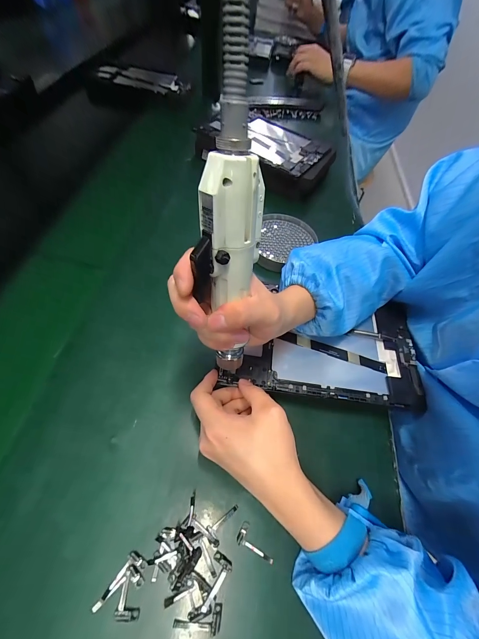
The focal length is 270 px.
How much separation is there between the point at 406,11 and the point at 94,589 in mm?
1285

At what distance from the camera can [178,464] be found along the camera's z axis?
26.2 centimetres

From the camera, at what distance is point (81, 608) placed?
19.8 centimetres

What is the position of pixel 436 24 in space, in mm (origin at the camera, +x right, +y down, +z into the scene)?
(512, -752, 726)

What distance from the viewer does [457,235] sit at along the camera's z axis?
259 mm

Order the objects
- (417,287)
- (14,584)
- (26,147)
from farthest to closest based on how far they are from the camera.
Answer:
(26,147) → (417,287) → (14,584)

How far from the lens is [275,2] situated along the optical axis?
43.80 inches

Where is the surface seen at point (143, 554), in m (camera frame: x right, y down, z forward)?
(-0.081, 0.202, 0.218)

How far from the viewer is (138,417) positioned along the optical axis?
0.283m

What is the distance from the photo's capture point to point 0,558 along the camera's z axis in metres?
0.210

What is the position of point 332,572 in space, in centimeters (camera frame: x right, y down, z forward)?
(7.2, 19.5, 18.8)

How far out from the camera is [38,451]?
25.2cm

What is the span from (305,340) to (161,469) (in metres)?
0.215

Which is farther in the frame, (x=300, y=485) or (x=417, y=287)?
(x=417, y=287)

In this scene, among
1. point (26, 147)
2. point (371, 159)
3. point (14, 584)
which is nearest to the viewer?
point (14, 584)

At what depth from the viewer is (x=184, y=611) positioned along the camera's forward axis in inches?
7.88

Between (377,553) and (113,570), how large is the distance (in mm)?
209

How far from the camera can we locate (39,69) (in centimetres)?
118.9

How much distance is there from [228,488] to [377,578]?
13.7cm

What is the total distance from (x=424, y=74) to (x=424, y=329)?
2.967 feet

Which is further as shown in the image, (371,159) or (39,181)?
(371,159)

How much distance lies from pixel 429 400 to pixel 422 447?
0.053 meters
